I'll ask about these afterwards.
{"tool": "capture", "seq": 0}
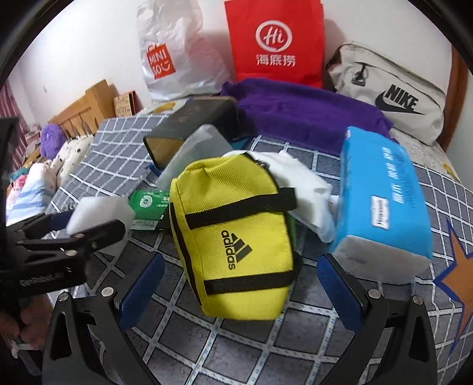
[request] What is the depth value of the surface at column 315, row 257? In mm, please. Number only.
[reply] 142
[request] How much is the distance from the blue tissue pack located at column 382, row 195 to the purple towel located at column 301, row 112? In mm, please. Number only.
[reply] 256
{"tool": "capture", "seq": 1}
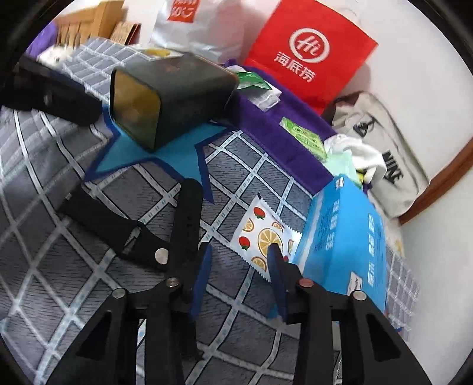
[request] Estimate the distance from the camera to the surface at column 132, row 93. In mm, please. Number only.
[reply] 109
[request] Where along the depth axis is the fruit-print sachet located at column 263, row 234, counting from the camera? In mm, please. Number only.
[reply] 150
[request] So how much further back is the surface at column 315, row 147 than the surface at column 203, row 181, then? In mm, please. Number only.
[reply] 82
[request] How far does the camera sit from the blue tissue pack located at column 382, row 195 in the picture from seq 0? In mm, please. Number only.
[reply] 107
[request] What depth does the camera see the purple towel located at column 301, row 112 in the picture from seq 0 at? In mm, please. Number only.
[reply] 304
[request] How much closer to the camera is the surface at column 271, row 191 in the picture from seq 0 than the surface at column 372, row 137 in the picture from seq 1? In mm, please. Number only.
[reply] 203
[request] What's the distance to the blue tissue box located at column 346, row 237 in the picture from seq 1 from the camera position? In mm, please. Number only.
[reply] 116
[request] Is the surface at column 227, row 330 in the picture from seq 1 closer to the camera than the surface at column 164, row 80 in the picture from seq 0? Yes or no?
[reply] Yes
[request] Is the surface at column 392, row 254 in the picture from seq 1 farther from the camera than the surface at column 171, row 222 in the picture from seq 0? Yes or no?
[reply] Yes
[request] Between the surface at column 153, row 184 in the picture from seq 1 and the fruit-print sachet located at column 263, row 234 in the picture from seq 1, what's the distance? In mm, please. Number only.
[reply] 98
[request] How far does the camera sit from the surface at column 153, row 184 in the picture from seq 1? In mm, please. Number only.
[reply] 130
